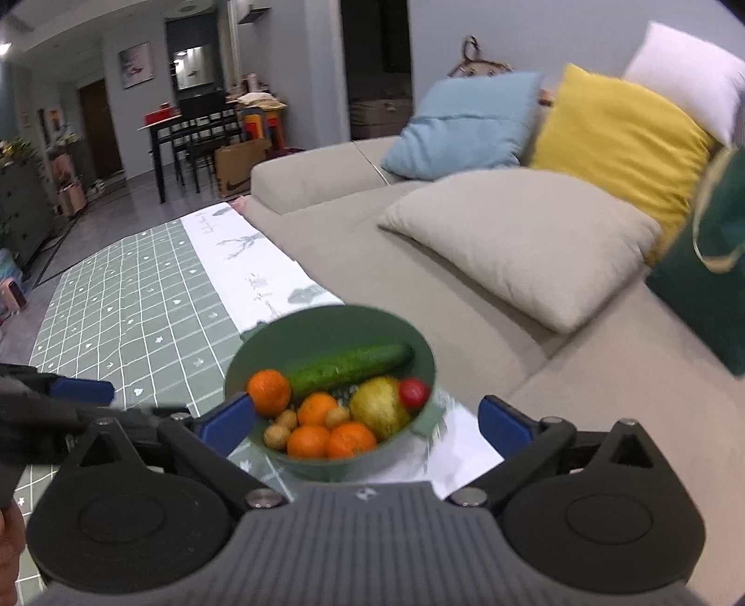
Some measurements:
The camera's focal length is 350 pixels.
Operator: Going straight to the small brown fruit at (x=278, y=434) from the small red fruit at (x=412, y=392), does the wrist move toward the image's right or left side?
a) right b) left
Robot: b
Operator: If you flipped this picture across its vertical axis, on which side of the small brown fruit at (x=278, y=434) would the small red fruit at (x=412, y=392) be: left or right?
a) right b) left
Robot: b
